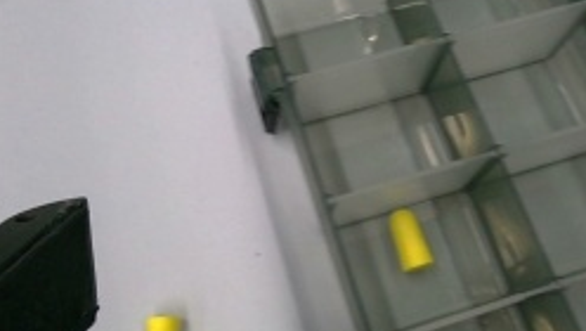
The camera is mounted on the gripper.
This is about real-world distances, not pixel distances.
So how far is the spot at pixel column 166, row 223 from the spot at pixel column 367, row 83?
10.1 cm.
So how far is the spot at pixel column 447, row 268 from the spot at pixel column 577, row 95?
10.2 cm.
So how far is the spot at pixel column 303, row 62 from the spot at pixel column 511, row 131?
9.8 cm.
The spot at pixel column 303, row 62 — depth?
23.9 cm.
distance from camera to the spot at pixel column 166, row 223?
21.4 cm.
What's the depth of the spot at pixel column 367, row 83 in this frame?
20.9 cm.
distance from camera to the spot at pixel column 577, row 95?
23.2 cm.
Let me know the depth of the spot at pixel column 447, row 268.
20.6 cm.
